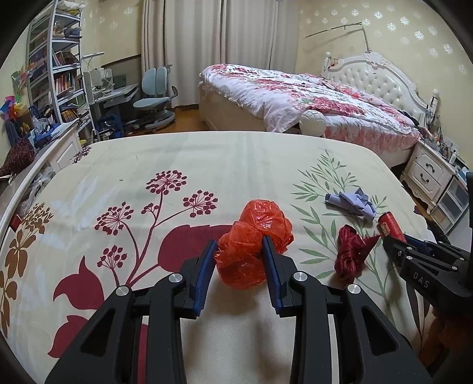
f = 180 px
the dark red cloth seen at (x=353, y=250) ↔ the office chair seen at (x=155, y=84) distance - 2525 millimetres.
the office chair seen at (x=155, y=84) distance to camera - 1799 millimetres.
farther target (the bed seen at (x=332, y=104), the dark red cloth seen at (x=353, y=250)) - The bed.
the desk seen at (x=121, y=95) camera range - 1363 millimetres.
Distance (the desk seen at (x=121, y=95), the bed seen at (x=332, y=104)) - 1893 millimetres.
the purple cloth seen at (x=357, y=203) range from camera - 186 millimetres.
